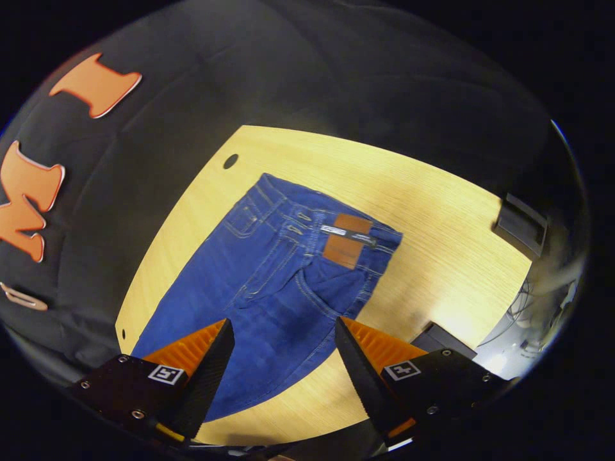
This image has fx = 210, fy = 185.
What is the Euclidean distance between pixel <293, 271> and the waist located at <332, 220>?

approx. 3.4in

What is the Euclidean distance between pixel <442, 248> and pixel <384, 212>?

approx. 3.5in

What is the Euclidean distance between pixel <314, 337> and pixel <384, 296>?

approx. 3.6in

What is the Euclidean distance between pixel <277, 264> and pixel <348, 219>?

approx. 4.5in

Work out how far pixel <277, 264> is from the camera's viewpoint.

approx. 10.5in

